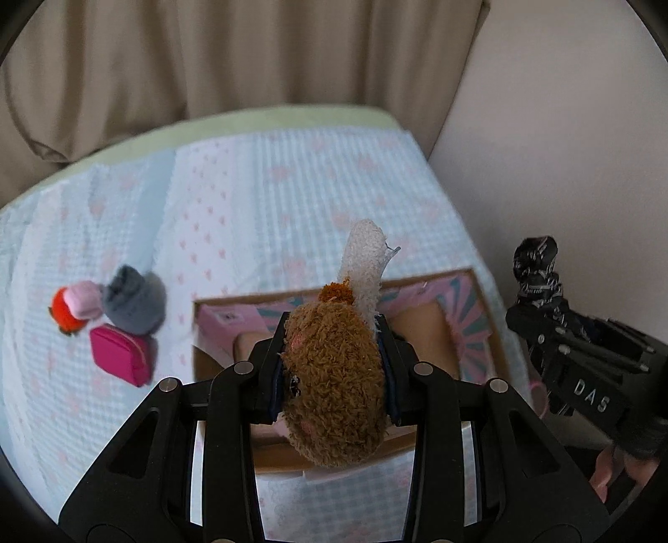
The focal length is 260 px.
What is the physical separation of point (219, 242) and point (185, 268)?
0.245 ft

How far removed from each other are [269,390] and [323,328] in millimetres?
29

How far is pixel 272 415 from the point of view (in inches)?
2.60

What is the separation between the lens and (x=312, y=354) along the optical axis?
0.082 m

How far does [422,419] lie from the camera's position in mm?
60

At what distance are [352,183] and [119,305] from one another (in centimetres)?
48.8

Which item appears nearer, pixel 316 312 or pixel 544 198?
pixel 316 312

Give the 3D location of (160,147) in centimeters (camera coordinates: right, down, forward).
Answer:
(-47.7, -31.5, 54.7)

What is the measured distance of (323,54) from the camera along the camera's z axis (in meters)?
0.505

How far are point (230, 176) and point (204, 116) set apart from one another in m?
0.253

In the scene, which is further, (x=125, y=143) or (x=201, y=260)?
(x=125, y=143)

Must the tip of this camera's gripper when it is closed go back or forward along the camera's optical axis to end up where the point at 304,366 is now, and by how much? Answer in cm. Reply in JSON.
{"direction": "back", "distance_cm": 5.0}

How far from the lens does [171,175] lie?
494mm

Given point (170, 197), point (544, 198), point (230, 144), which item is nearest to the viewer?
point (544, 198)

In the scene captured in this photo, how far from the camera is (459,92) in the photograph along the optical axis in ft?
1.777

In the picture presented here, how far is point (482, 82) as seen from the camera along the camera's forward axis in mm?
448

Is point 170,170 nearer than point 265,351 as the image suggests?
No

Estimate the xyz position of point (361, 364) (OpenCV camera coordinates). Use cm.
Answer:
(1.0, 3.4, 8.0)

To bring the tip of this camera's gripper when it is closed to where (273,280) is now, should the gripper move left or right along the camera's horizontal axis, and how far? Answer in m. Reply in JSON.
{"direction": "left", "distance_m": 0.087}

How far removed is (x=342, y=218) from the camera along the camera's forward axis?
1.532 ft

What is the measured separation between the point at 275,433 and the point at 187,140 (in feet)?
2.307

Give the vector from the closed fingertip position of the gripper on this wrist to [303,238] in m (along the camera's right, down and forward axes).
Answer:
(-0.048, -0.072, 0.298)

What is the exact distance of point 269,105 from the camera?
591 millimetres

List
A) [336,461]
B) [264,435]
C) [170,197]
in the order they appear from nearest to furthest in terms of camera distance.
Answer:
1. [336,461]
2. [264,435]
3. [170,197]

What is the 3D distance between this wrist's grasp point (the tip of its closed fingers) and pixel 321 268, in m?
0.269

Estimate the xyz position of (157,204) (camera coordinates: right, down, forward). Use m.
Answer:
(-0.365, -0.119, 0.439)

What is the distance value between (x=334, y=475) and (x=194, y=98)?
32.35 inches
